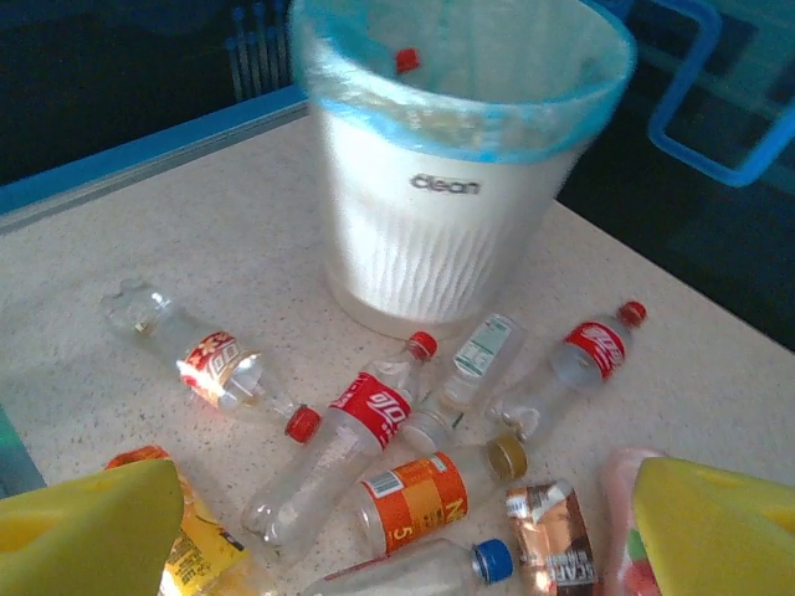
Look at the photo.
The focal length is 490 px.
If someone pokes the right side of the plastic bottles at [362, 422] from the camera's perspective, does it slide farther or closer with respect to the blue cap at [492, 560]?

Farther.

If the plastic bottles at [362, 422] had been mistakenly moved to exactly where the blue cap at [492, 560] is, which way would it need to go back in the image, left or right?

Left.

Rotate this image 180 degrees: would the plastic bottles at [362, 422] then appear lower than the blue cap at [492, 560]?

Yes.

